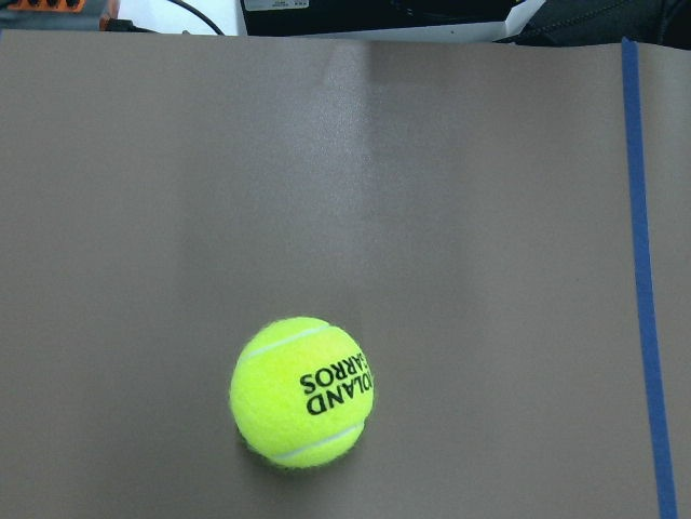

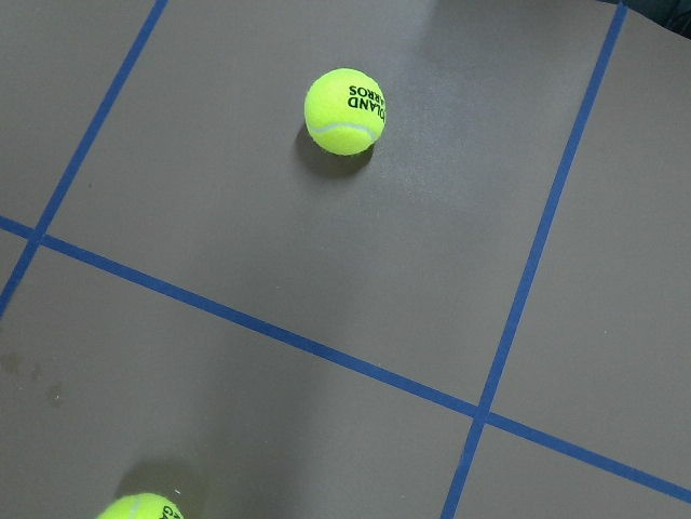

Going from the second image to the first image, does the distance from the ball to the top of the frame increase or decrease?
increase
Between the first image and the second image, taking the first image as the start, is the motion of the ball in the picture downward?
no
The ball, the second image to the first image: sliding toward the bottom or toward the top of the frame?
toward the bottom
